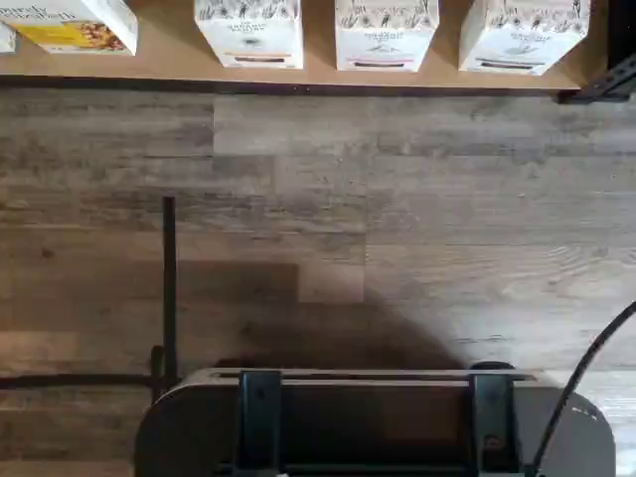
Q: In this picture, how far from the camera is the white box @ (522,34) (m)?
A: about 0.72 m
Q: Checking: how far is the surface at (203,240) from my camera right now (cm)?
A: about 97 cm
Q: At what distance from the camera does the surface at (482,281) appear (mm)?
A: about 956 mm
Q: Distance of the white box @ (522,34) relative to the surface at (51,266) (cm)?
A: about 78 cm
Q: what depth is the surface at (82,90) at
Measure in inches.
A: about 38 in
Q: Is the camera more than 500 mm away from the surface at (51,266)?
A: yes
